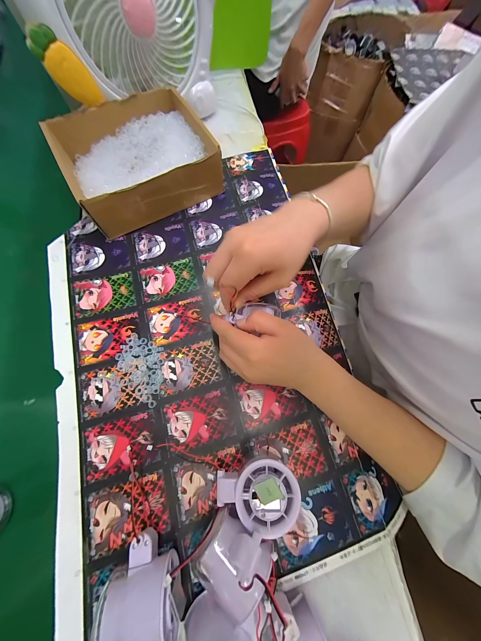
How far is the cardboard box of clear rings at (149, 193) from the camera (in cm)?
33.6
